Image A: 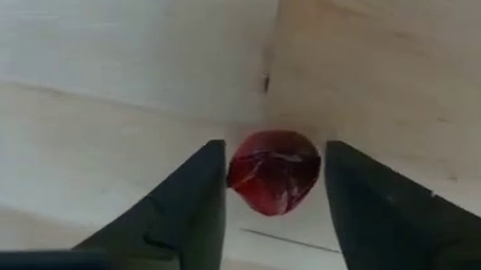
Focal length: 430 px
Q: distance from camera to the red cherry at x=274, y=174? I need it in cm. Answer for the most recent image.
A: About 10.3cm.
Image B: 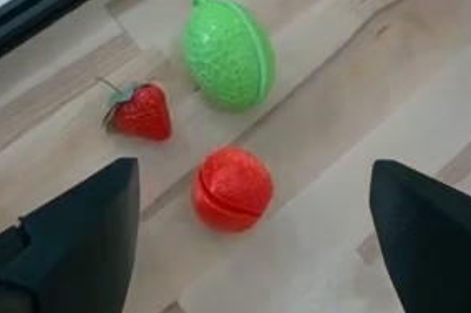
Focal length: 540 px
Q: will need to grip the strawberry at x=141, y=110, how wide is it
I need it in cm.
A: My estimate is 3.5cm.
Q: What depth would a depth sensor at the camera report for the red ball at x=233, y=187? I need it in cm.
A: About 27.8cm.
